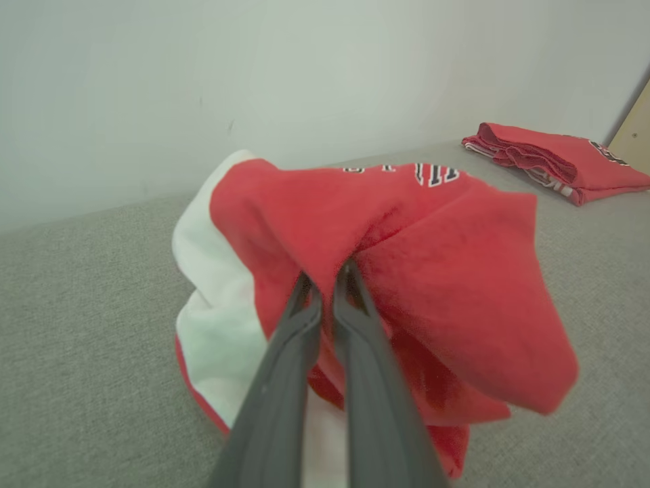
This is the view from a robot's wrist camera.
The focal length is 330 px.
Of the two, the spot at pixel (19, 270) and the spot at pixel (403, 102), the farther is the spot at pixel (403, 102).
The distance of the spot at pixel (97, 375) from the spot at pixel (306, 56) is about 42.8 centimetres.
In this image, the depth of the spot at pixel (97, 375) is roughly 14.8 centimetres.
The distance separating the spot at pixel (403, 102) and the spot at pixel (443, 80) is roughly 9.0 centimetres.
